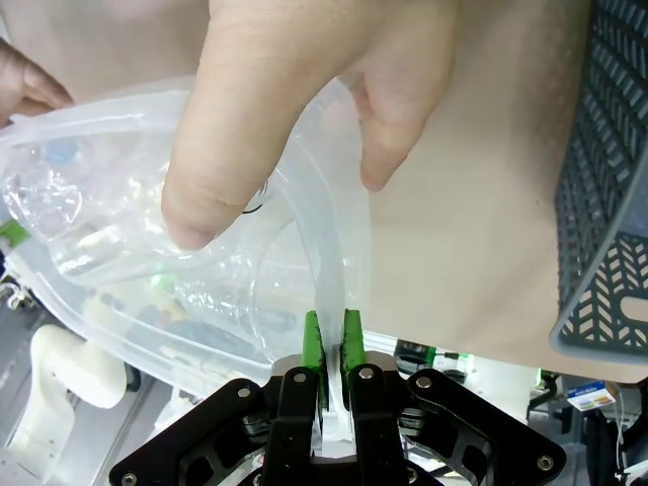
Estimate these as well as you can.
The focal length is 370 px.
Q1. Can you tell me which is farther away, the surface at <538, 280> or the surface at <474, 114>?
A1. the surface at <538, 280>

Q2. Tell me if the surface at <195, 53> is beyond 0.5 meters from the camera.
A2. no

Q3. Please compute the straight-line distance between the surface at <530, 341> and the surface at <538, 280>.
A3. About 0.118 meters.

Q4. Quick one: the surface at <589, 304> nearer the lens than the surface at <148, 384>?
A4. yes

